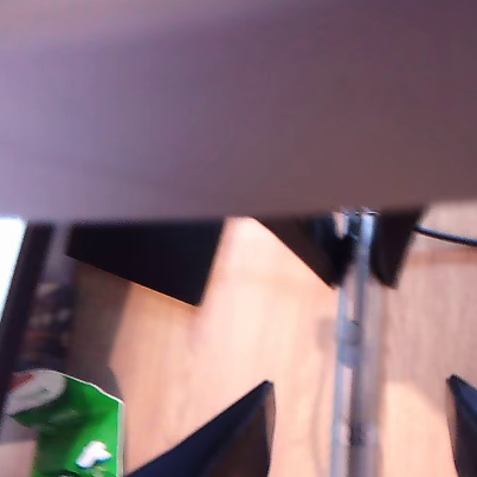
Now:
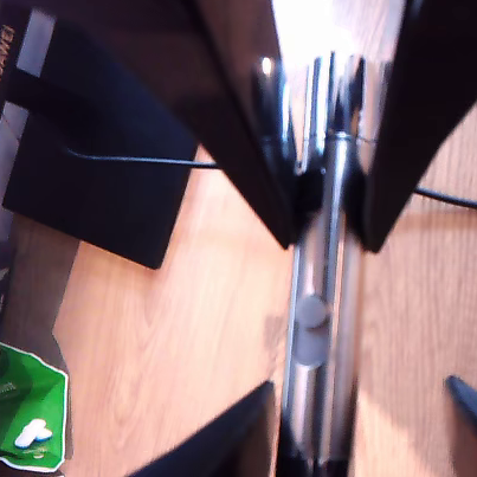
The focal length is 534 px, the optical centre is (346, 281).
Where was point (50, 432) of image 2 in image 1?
[107, 453]
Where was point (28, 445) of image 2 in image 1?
[89, 465]
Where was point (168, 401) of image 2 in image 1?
hidden
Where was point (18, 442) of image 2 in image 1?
[80, 462]
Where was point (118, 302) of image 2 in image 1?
[166, 336]
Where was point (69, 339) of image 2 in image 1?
[124, 369]
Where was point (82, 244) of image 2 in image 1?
[134, 285]
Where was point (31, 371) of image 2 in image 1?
[90, 398]
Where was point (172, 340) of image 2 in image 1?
[213, 368]
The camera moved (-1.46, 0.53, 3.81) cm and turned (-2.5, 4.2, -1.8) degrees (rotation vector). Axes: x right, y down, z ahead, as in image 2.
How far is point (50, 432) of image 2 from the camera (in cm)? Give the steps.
Match in image 1: (107, 453)
Lens distortion: small
Without the rotation = (107, 453) rotated by (2.5, -4.2, 1.8) degrees = (57, 425)
Disparity in x = 57 - 50 = 7 px, too small to triangulate
Estimated depth: about 38.3 cm
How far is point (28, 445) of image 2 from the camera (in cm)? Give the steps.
Match in image 1: (89, 465)
Lens distortion: small
Without the rotation = (89, 465) rotated by (2.5, -4.2, 1.8) degrees = (37, 437)
Disparity in x = 37 - 28 = 9 px, too small to triangulate
Estimated depth: about 38.4 cm
